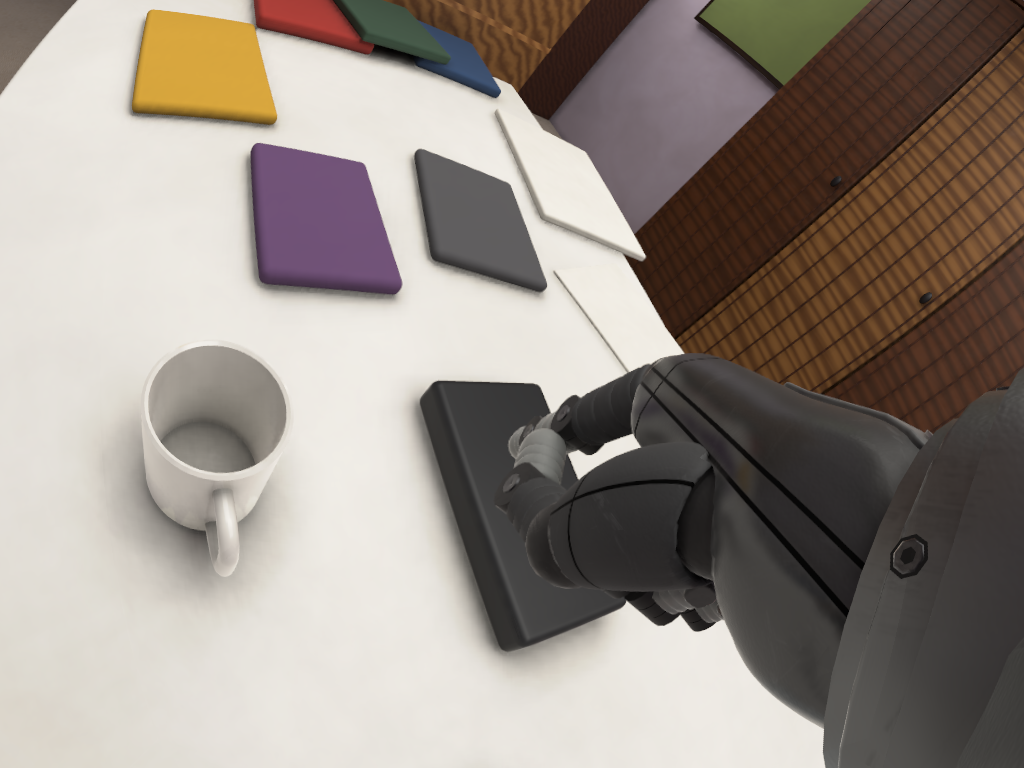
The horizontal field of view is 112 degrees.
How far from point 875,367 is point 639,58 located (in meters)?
2.491

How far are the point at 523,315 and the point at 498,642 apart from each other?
1.204ft

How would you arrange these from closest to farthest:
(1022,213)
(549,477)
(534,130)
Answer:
1. (549,477)
2. (534,130)
3. (1022,213)

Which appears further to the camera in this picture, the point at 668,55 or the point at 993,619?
the point at 668,55

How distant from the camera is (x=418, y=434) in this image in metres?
0.422

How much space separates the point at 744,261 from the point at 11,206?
228.0cm

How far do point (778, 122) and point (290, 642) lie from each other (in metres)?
2.413

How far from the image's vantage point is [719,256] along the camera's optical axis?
2129 millimetres

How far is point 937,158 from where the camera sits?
4.446ft

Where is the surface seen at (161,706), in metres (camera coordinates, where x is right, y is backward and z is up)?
(-0.193, -0.205, -0.178)

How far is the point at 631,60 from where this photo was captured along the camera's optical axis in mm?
2956

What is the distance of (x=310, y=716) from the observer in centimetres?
25.3

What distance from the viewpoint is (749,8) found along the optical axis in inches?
87.51

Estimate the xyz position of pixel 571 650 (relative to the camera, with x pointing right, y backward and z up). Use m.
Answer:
(0.048, -0.384, -0.215)

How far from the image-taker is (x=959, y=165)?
1.293 metres

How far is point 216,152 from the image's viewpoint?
456 mm

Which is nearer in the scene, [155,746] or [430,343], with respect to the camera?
[155,746]

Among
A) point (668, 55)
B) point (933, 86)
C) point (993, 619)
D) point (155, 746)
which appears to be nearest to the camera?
point (993, 619)

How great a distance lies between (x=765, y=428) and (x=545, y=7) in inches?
55.03

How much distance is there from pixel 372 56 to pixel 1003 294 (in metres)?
1.991

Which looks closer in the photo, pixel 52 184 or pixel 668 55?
pixel 52 184

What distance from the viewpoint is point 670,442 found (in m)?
0.086

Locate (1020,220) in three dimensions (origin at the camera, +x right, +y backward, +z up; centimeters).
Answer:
(174.8, -113.3, 56.2)
